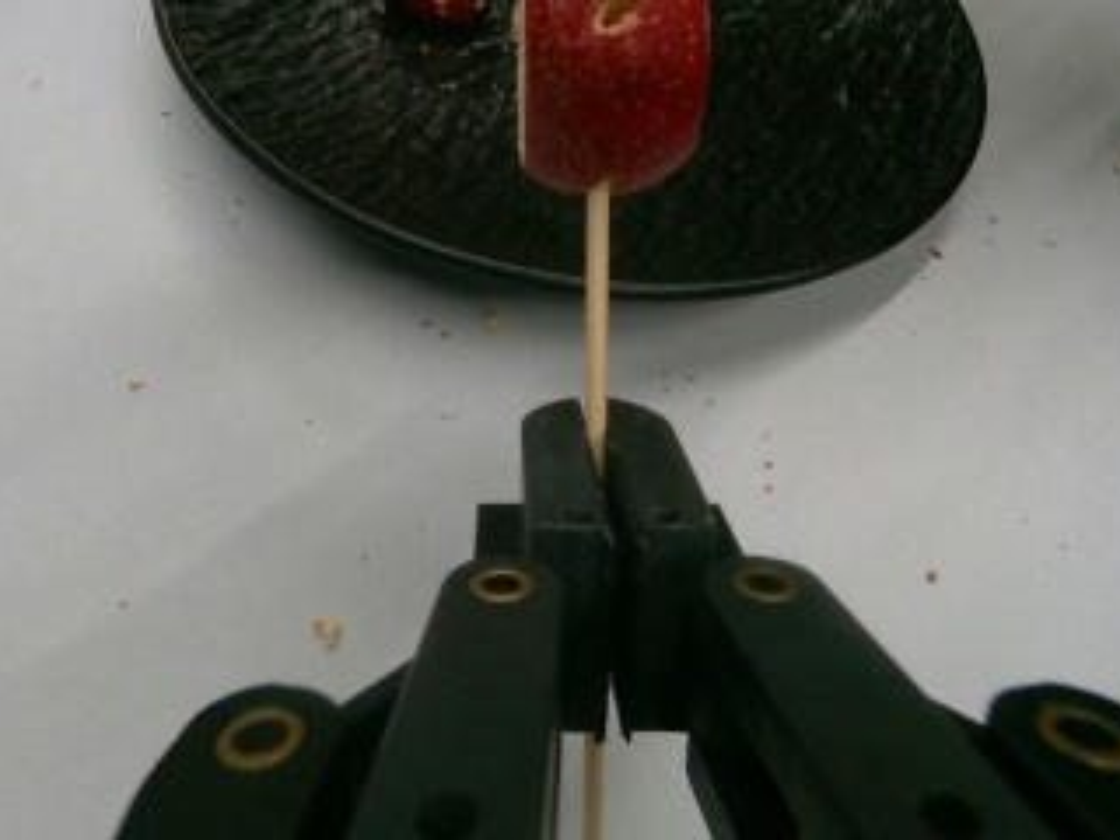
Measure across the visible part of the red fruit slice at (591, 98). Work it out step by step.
True size ≈ 2.2 cm
Endpoints: (519, 98), (705, 98)
Size in pixels = 705 − 519 = 186 px
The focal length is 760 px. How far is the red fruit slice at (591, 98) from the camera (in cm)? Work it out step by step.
Depth = focal length × true size ÷ size in pixels = 760 × 2.2 ÷ 186 = 9.0 cm
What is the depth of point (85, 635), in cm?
12.3
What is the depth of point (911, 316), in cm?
17.8
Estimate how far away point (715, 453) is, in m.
0.15
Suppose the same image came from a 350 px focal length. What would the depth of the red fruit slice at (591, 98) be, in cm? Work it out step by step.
Depth = focal length × true size ÷ size in pixels = 350 × 2.2 ÷ 186 = 4.1 cm
